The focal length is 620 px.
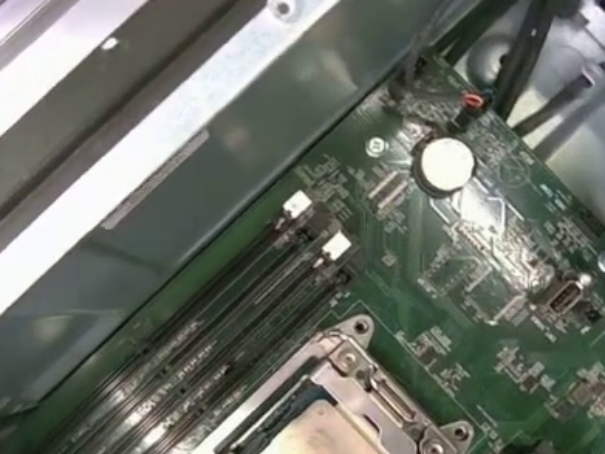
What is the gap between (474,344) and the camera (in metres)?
0.236

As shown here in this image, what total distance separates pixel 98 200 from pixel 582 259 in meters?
0.209

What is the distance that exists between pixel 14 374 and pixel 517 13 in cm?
23.8

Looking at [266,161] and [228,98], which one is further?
[266,161]

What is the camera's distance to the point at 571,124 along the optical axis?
10.41 inches

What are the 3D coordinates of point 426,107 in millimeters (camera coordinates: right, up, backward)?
(48, 46, -247)

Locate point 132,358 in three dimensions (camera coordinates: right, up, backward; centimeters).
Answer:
(-6.4, -5.0, -22.7)

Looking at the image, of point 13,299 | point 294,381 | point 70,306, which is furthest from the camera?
point 294,381

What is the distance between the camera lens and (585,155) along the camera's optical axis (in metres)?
0.262

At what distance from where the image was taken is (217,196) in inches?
7.46

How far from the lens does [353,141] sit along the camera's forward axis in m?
0.244

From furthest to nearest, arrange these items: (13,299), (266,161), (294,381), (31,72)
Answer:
(31,72)
(294,381)
(266,161)
(13,299)

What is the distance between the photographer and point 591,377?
0.778 ft

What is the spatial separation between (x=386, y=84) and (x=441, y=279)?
0.258 feet

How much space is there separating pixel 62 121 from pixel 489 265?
0.621 feet

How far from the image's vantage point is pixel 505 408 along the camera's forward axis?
234 mm

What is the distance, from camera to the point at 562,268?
24.2 centimetres

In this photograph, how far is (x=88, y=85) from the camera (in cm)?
8.8

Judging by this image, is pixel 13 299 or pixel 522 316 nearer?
pixel 13 299

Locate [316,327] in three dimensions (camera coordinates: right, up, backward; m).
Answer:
(0.005, -0.039, -0.233)

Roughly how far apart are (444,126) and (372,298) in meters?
0.073

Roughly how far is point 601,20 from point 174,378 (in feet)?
0.735

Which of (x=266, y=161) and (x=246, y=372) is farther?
(x=246, y=372)
